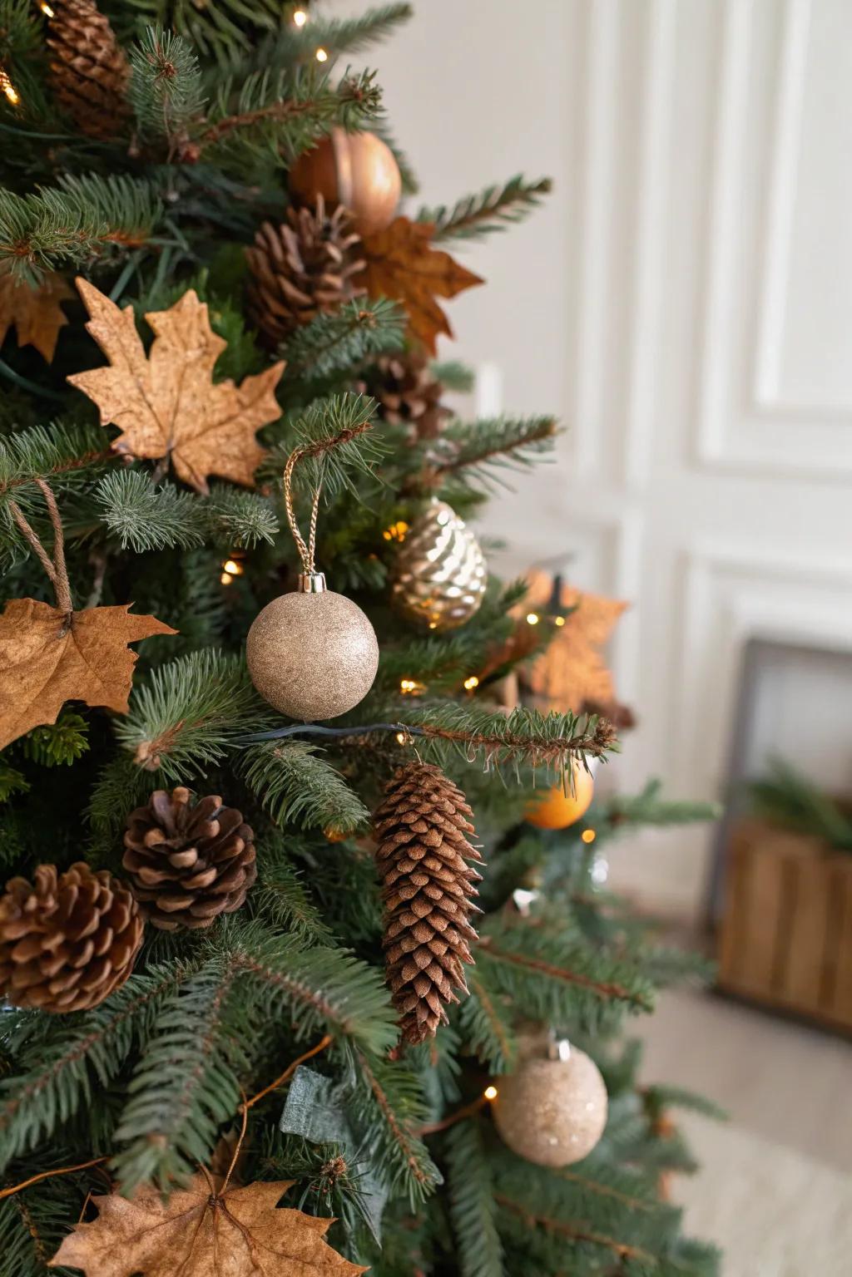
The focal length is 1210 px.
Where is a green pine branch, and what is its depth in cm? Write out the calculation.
Pixel: (510, 736)
Edges: (405, 723), (612, 746)
Span in the image = sqrt((612 - 405)^2 + (746 - 723)^2) = 208 px
Physical span ≈ 9.2 cm
Depth = focal length * physical span / span in the image = 1210 * 9.2 / 208 = 53.5 cm
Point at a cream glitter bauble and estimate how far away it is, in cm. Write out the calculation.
Pixel: (312, 653)
Edges: (302, 579), (322, 718)
Span in the image = sqrt((322 - 302)^2 + (718 - 579)^2) = 140 px
Physical span ≈ 6.2 cm
Depth = focal length * physical span / span in the image = 1210 * 6.2 / 140 = 53.6 cm
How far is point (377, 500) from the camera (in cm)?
68.9
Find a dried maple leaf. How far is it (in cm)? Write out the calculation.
Pixel: (175, 392)
Edges: (78, 288), (257, 466)
Span in the image = sqrt((257 - 78)^2 + (466 - 288)^2) = 252 px
Physical span ≈ 12.7 cm
Depth = focal length * physical span / span in the image = 1210 * 12.7 / 252 = 61.0 cm
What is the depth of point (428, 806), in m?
0.531
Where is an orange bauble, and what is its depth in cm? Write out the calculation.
Pixel: (351, 178)
Edges: (300, 155), (398, 200)
Span in the image = sqrt((398 - 300)^2 + (200 - 155)^2) = 108 px
Physical span ≈ 6.0 cm
Depth = focal length * physical span / span in the image = 1210 * 6.0 / 108 = 67.2 cm
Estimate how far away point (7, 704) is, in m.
0.518
